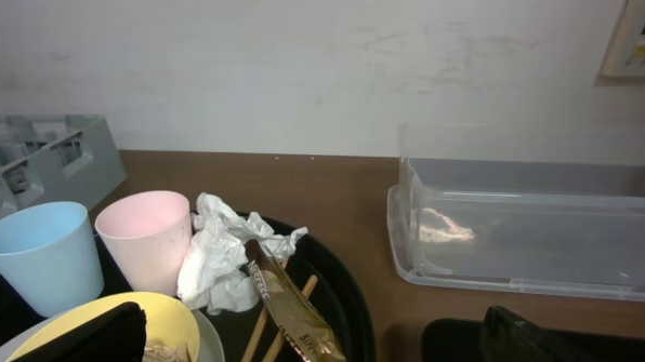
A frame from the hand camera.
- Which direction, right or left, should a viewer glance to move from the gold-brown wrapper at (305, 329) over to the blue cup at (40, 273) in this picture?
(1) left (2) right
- (1) left
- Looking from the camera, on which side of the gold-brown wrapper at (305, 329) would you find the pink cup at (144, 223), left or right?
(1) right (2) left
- (2) left
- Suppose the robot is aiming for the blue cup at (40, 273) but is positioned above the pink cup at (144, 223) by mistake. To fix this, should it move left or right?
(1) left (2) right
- (1) left
